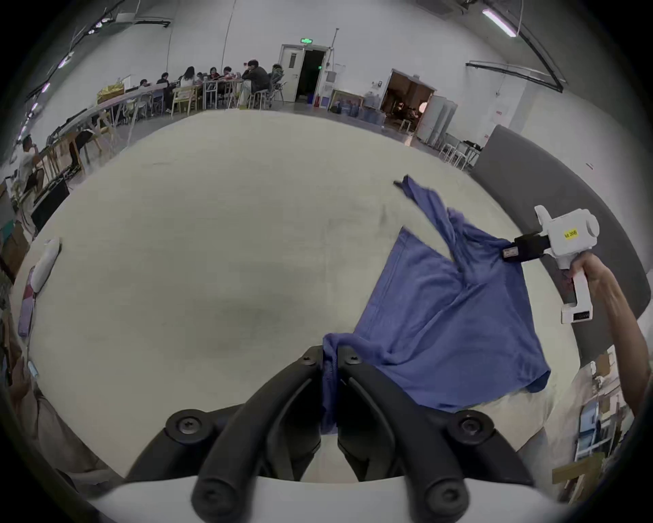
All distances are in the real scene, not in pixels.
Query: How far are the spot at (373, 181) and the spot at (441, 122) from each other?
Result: 673.5 cm
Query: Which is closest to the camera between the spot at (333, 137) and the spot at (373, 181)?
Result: the spot at (373, 181)
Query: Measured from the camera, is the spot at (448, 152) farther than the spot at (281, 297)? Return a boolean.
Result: true
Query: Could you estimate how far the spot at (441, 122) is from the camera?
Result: 438.6 cm
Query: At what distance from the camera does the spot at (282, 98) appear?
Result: 465.8 cm
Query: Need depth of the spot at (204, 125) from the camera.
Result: 62.6 cm
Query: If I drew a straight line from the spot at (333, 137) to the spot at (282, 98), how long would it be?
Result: 630.5 cm
